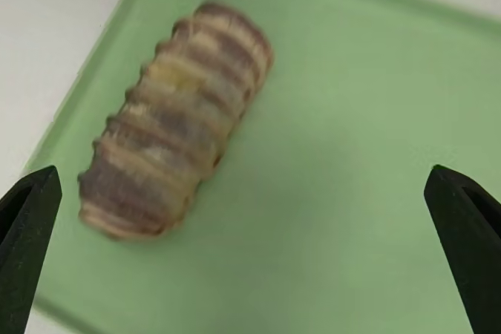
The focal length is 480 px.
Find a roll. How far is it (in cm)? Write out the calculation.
Location: (177, 116)
Edge pixels: (103, 232), (246, 16)
Size in pixels = sqrt((246 - 103)^2 + (232 - 16)^2) = 259 px
Real size: about 14.9 cm
Distance = focal length * real size / size in pixels = 480 * 14.9 / 259 = 27.6 cm
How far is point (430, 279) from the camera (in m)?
0.26
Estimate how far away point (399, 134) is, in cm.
28.2
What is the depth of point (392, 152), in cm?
28.0
